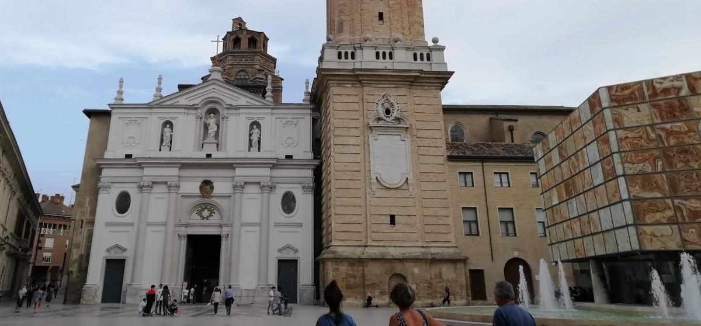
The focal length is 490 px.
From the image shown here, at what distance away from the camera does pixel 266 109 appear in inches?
1287

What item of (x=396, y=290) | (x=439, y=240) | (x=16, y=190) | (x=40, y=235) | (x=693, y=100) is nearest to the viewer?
(x=396, y=290)

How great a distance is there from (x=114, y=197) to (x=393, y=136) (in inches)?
705

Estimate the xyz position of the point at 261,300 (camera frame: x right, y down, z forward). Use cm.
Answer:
(-512, 793, 2814)

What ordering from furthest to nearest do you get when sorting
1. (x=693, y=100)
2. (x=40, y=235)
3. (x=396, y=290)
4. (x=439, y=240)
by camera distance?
(x=40, y=235)
(x=439, y=240)
(x=693, y=100)
(x=396, y=290)

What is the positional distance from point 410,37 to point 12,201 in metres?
30.0

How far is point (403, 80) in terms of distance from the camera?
97.2ft

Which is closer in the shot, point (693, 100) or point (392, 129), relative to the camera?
point (693, 100)

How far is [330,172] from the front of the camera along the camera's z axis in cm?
2809

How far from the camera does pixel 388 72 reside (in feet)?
96.1

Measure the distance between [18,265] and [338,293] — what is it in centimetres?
4666

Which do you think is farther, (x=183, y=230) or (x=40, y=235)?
(x=40, y=235)

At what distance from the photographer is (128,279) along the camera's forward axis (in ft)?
93.7

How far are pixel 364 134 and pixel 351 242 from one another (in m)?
6.43

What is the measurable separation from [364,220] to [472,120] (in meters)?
14.1

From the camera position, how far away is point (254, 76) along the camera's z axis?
49219mm

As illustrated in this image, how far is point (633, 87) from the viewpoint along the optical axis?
56.0 ft

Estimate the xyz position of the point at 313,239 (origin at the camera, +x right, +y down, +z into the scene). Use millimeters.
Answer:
(-2278, 4792, 30344)

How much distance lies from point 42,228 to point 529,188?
70.1 m

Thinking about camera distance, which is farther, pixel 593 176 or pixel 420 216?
pixel 420 216

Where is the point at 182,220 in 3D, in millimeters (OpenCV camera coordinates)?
(-10444, 3578, 30250)

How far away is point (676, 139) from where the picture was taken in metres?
16.2

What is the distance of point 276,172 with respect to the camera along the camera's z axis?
103 ft
